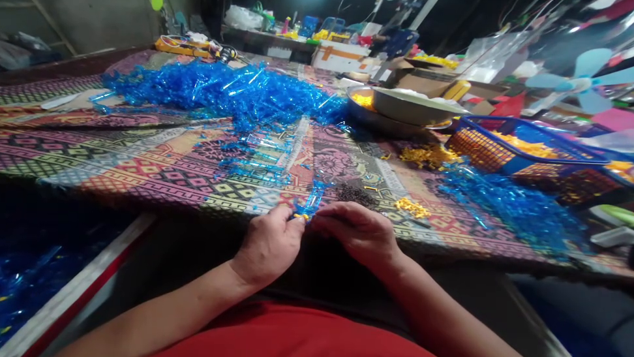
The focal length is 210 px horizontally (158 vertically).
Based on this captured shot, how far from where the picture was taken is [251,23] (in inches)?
83.02

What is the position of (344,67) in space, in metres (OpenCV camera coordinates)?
(0.272, -1.524, 2.149)

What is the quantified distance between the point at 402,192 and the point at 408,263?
27.5 cm

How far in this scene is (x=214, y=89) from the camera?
0.529m

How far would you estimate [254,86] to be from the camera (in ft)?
1.888

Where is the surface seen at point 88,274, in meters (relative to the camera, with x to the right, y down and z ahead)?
(-0.360, 0.207, 0.267)

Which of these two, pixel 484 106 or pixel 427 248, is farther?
pixel 484 106

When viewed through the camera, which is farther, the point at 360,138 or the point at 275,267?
the point at 360,138

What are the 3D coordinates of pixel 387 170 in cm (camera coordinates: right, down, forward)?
(16.7, -3.0, 57.7)

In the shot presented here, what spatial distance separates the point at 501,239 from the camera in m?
0.511

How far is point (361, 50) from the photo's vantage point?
225.8 centimetres

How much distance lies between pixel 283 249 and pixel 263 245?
0.021m

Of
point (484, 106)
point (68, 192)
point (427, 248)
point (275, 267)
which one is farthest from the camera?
point (484, 106)

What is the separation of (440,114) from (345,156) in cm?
28.3

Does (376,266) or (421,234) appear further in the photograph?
(421,234)

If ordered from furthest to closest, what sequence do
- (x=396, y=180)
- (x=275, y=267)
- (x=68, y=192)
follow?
(x=396, y=180)
(x=68, y=192)
(x=275, y=267)

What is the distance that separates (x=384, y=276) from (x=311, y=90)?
0.721m

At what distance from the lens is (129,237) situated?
325 millimetres

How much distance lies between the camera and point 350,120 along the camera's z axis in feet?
2.327

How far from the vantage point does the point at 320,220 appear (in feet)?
0.910

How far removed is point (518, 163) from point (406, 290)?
55.8 cm

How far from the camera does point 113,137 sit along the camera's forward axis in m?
0.336

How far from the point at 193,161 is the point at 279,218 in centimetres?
25.5
